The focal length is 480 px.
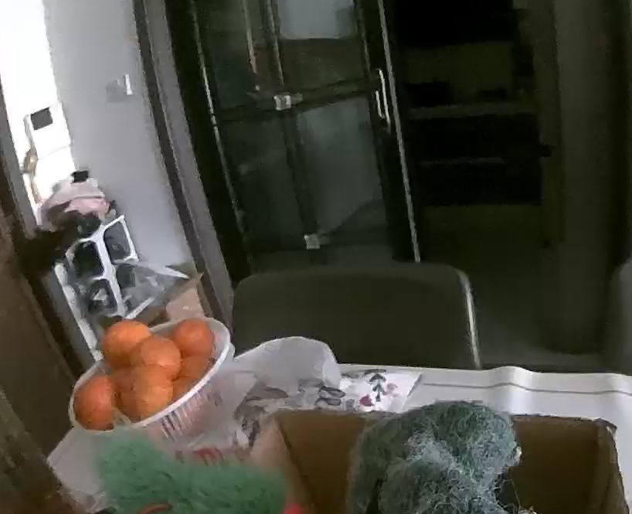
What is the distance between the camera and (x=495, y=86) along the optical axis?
1367mm

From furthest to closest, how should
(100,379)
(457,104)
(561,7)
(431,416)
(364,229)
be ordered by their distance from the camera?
(364,229)
(457,104)
(561,7)
(100,379)
(431,416)

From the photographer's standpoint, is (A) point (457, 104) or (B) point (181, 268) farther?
(B) point (181, 268)

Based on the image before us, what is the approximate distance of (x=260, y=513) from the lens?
5.59 inches

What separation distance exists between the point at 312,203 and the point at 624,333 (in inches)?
50.62

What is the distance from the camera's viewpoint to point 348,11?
135.9 centimetres

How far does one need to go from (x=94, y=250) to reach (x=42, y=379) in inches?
25.74

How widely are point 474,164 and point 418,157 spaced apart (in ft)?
0.612

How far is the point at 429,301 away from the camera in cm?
59.4

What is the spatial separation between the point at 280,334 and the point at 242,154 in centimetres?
116.3

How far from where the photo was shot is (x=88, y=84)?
1.734 meters

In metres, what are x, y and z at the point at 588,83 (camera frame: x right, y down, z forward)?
(0.773, -0.581, 1.225)

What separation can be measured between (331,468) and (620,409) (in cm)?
33.3

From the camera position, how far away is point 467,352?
1.866 feet

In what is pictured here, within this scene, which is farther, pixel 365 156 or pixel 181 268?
pixel 181 268

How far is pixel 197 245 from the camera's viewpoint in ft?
5.991

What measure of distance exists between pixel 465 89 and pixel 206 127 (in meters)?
0.917

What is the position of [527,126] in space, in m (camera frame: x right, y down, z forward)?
(0.636, -0.444, 1.379)

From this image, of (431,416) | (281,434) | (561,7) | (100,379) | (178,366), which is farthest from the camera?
(561,7)

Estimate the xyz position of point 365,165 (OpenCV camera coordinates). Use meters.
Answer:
(0.151, -0.302, 1.542)

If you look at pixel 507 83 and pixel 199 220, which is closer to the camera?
pixel 507 83

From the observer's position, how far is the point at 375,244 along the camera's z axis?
165.0cm

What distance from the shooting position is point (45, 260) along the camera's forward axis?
5.932 ft
